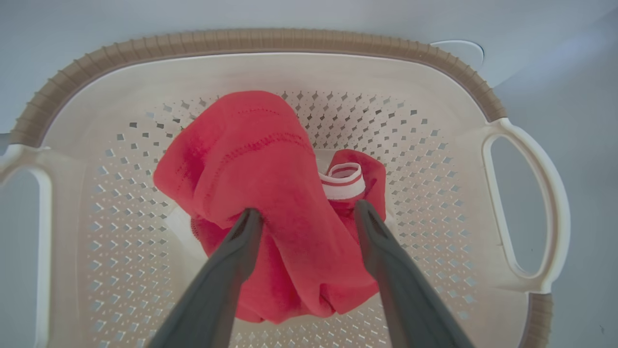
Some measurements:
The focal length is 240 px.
- How far apart, point to point, are the surface at column 390, row 23 and the surface at column 414, row 29?
a: 0.044 metres
b: 0.082 metres
c: 0.024 metres
- c
- Does the surface at column 517, row 167 lie farther from the camera than the surface at column 449, row 26?
a: No
b: Yes
- b
- depth from camera for the surface at column 390, row 23
a: 0.338 metres
b: 0.172 metres
- b
- Find the distance between the surface at column 414, row 29 and the camera.
a: 0.528 metres
b: 0.181 metres
c: 0.309 metres
- b
- Where along the depth axis is the surface at column 400, row 30, counting from the camera?
a: 0.373 metres
b: 0.180 metres
c: 0.087 metres
- b
- Depth-wise, the surface at column 367, row 121 or the surface at column 349, row 20: which comes first?
a: the surface at column 349, row 20
b: the surface at column 367, row 121
- a
- What is the direct line distance between the surface at column 449, row 26 and the surface at column 367, row 121?
a: 0.499 metres
b: 0.168 metres
c: 0.289 metres
d: 0.097 metres
- d
- How far is the surface at column 400, row 30 from the surface at column 517, row 167?
a: 0.169 metres
b: 0.371 metres
- b
